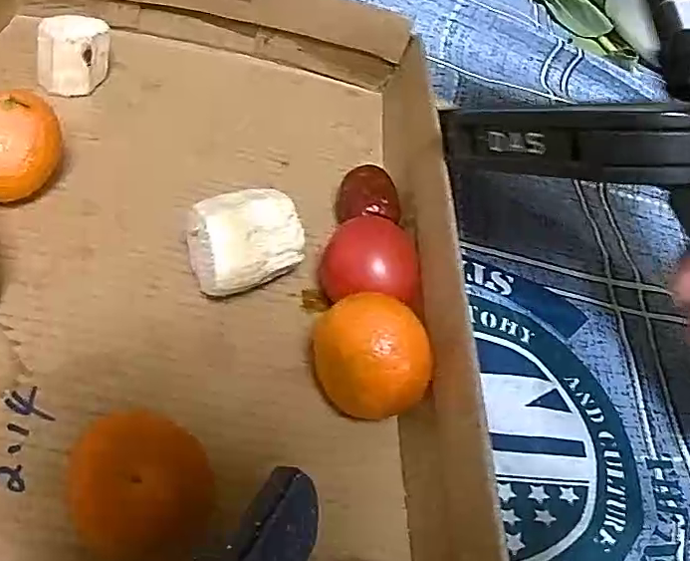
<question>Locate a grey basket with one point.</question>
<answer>no grey basket in this image</answer>
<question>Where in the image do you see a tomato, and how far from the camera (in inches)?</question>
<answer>(x=371, y=260), 7.0 inches</answer>
